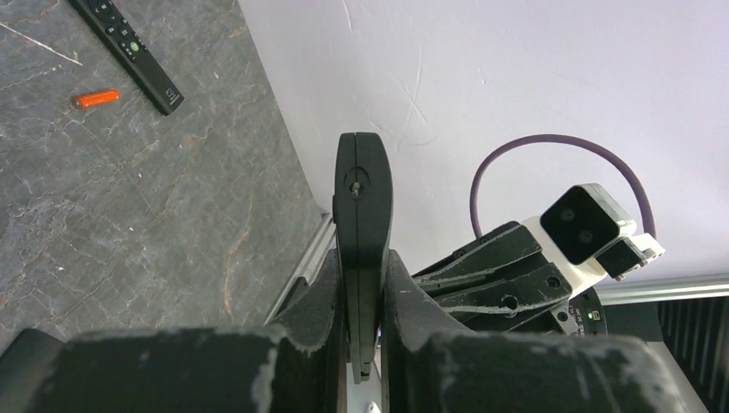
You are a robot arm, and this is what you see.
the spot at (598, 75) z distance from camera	60 cm
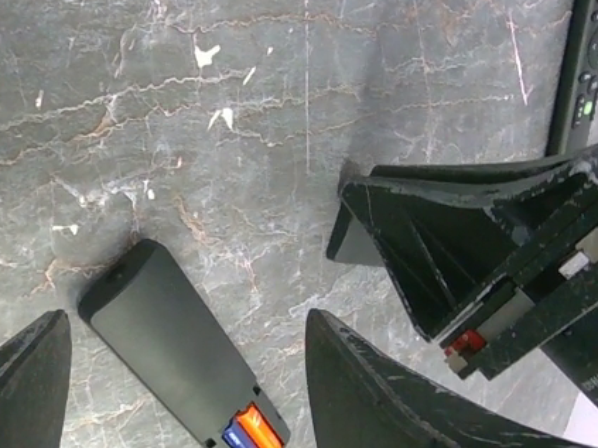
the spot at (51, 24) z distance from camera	17 cm
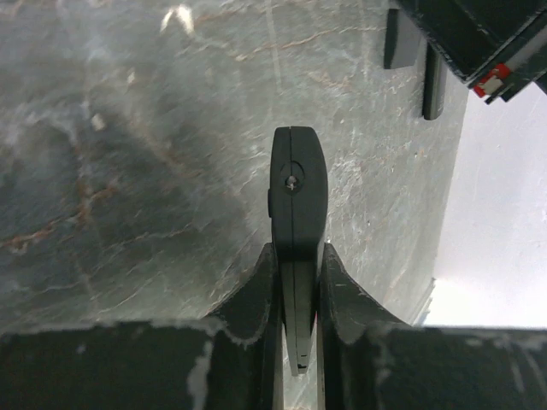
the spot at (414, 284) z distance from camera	52 cm
